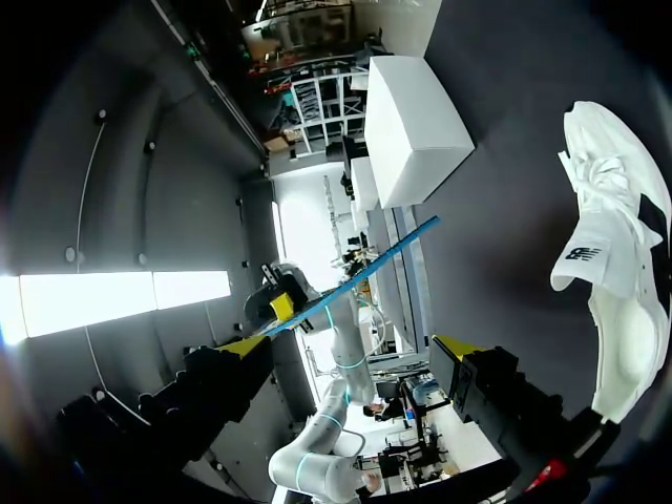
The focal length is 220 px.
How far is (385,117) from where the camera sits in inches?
16.18

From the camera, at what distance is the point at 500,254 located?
1.155ft

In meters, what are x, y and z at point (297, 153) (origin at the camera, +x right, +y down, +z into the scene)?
(-1.245, -2.411, 4.583)

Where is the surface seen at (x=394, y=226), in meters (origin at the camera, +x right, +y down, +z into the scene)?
(0.245, -0.184, 1.244)

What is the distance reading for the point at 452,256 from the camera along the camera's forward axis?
1.884 ft

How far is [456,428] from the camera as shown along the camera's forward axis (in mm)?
2209

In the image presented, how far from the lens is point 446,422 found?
2.589 meters

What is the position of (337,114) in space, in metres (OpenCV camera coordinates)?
(-0.275, -2.794, 3.646)

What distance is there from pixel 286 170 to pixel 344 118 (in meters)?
1.939

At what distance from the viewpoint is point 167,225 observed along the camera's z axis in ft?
7.280

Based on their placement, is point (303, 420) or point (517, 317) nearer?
point (517, 317)

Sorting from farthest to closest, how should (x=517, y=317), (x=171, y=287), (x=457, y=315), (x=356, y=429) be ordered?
1. (x=356, y=429)
2. (x=171, y=287)
3. (x=457, y=315)
4. (x=517, y=317)

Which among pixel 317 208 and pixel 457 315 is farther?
pixel 317 208

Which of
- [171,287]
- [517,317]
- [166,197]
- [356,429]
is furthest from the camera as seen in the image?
[356,429]

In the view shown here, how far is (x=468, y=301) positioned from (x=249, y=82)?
3952 mm

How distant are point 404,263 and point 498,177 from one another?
88.7cm

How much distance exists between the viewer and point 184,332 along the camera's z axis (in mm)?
2249

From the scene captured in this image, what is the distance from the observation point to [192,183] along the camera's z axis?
2826mm

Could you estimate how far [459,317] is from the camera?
574mm

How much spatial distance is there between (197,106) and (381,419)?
6.591 metres

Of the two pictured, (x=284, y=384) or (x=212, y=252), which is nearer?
(x=212, y=252)

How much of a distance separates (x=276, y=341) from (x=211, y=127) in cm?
470.3

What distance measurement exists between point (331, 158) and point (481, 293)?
4.451 metres
